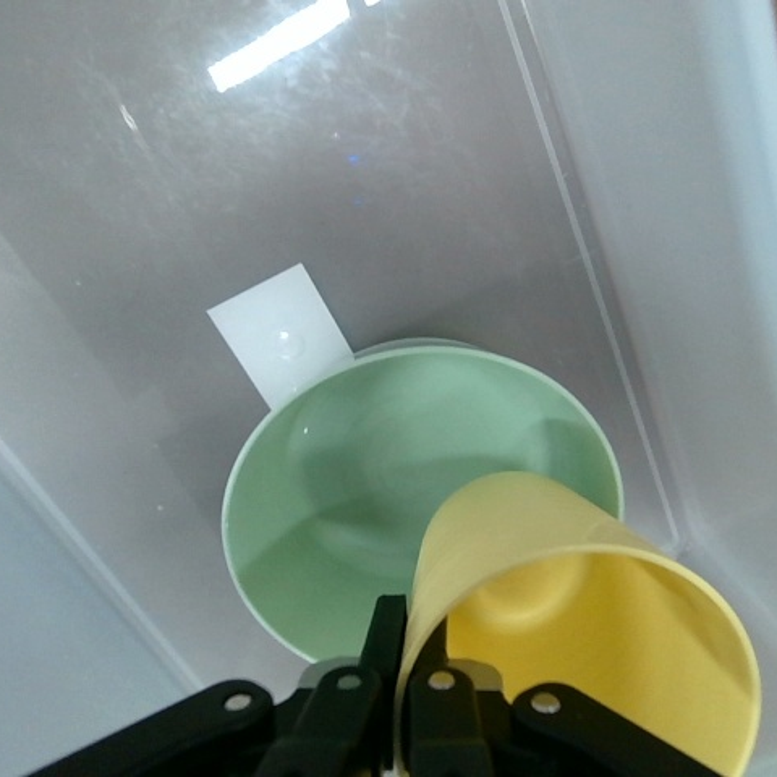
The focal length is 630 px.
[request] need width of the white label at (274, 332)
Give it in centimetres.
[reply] 3.5 centimetres
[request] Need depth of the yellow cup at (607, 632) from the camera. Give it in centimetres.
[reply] 19.1 centimetres
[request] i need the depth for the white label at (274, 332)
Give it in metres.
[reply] 0.208 metres
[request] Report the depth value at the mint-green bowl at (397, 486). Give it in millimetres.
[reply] 234 millimetres
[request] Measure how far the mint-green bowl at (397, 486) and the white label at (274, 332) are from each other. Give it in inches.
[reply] 2.8 inches
